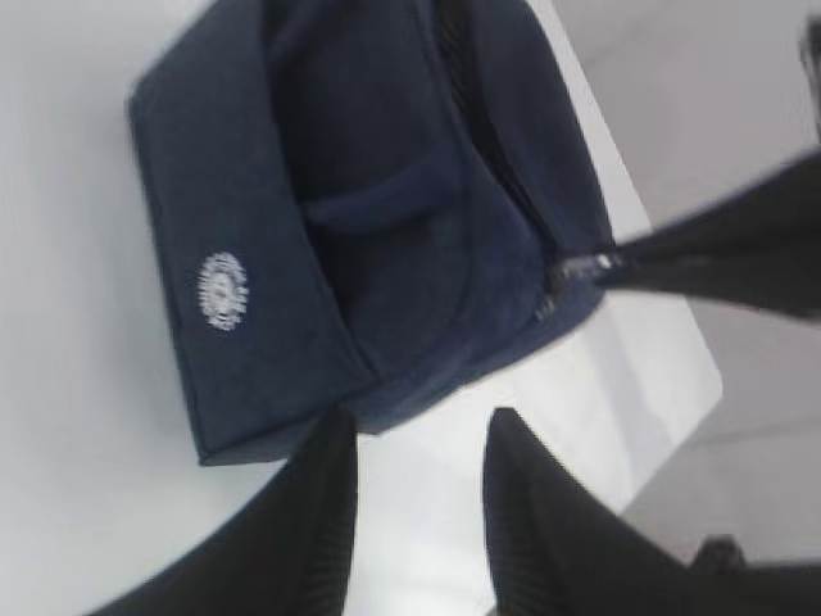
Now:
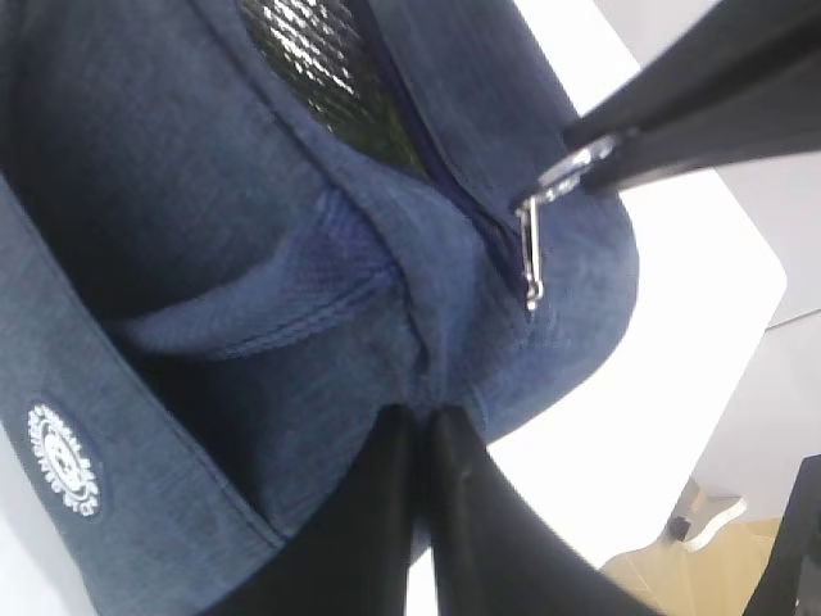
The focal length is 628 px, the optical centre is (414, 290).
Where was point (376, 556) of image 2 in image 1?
on the gripper
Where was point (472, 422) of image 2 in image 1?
on the gripper
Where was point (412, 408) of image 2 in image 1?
moved
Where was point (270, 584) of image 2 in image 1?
on the gripper
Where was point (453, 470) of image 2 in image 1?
on the gripper
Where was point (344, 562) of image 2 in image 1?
on the gripper
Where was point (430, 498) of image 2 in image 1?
on the gripper
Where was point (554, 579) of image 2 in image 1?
on the gripper
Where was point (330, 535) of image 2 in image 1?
on the gripper
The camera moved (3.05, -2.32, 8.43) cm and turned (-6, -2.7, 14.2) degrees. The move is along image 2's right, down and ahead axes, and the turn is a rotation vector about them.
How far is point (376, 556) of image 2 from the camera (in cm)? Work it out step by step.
Match in image 1: it moves with the camera, so can't triangulate
Depth by eye ~ 7.2 cm
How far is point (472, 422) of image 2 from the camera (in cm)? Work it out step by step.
Match in image 1: it moves with the camera, so can't triangulate
Depth by eye ~ 11.4 cm
